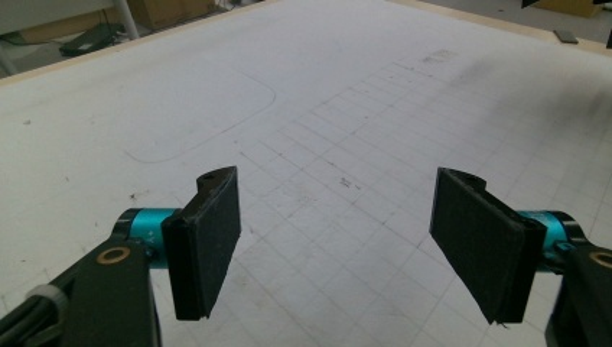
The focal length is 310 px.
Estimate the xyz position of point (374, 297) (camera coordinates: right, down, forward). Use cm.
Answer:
(3.6, 6.5, 16.3)

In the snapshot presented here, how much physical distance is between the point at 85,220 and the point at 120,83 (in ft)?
0.603

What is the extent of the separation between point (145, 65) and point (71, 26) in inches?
87.88

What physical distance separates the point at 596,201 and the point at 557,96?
0.145m

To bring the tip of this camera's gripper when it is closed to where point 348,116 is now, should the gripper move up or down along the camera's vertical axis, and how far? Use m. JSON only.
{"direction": "up", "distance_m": 0.058}

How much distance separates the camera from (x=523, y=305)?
69mm

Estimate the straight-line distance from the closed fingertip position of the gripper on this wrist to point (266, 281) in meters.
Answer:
0.081

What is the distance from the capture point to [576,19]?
7.323 ft

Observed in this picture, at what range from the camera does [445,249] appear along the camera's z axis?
0.096m

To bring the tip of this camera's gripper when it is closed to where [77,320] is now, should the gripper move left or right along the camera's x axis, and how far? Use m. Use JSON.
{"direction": "left", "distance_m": 0.046}

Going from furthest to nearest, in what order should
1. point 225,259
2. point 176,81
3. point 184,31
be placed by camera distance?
point 184,31
point 176,81
point 225,259

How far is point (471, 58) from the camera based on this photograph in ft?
1.209

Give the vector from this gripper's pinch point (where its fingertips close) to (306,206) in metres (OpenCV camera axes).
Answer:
(-0.009, 0.014, 0.093)

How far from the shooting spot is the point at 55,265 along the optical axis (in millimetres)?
175

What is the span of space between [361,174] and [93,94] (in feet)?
0.900

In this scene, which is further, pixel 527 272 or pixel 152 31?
pixel 152 31

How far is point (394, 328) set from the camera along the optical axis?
152mm

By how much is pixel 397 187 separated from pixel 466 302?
3.31 inches

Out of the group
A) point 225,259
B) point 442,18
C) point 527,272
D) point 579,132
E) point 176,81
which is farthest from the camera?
point 442,18

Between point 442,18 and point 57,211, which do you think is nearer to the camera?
point 57,211

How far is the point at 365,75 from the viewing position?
1.100ft

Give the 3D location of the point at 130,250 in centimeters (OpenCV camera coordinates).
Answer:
(-3.8, 1.7, 6.8)

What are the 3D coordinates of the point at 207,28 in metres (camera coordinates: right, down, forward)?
(-0.137, -0.200, 0.431)

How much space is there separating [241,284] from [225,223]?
9.2 centimetres

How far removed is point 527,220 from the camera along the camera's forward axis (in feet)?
0.227

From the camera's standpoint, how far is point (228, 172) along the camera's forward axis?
10.0 centimetres

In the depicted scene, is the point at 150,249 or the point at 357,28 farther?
the point at 357,28
